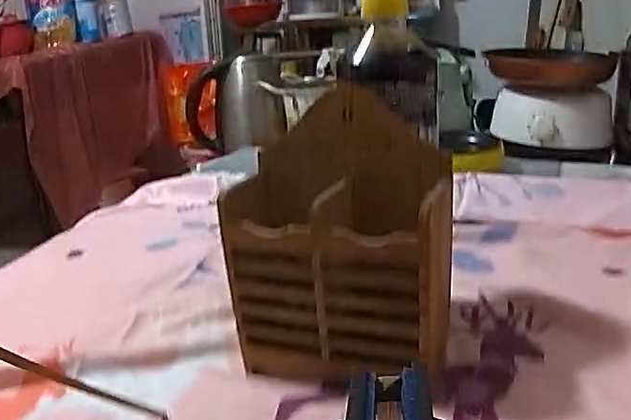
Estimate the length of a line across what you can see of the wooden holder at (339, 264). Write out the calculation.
Physical size ≈ 20.8 cm
Edge pixels: (330, 384), (338, 82)
Size in the image = √((338 - 330)² + (384 - 82)²) = 302 px
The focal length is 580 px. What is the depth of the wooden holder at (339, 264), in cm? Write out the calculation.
Distance = focal length · physical size / size in the image = 580 · 20.8 / 302 = 39.9 cm
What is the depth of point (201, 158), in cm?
219.5
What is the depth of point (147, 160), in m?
2.206
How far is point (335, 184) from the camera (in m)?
0.405
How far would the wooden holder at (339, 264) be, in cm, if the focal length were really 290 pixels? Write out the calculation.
Distance = focal length · physical size / size in the image = 290 · 20.8 / 302 = 20.0 cm
